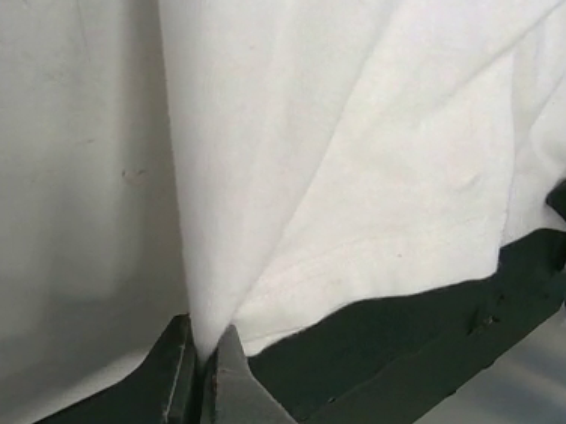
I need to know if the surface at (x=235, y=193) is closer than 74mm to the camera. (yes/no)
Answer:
No.
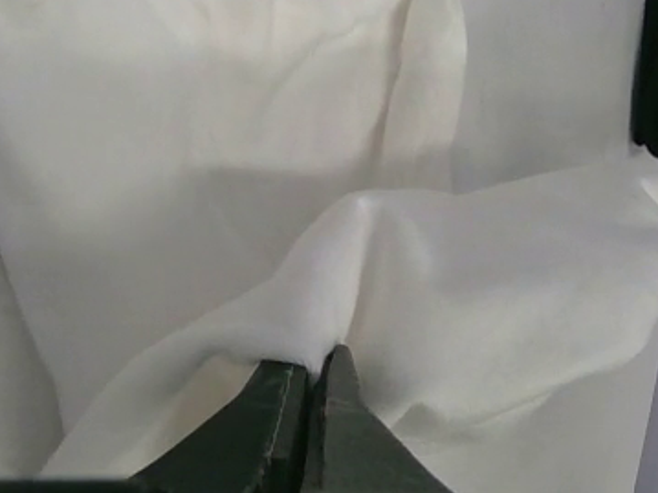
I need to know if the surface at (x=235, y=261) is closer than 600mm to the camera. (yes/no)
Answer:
Yes.
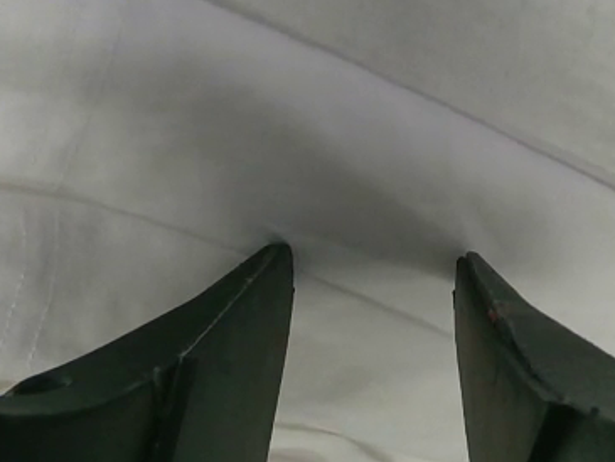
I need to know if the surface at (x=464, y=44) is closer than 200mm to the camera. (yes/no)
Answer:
Yes.
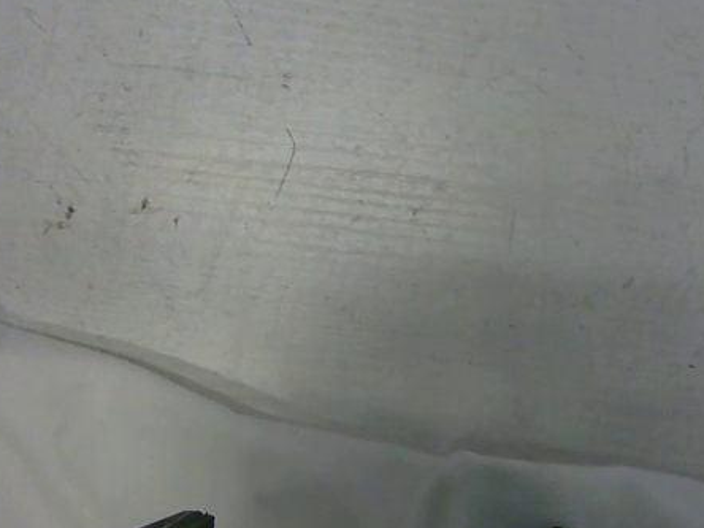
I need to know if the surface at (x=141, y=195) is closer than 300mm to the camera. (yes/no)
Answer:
Yes.
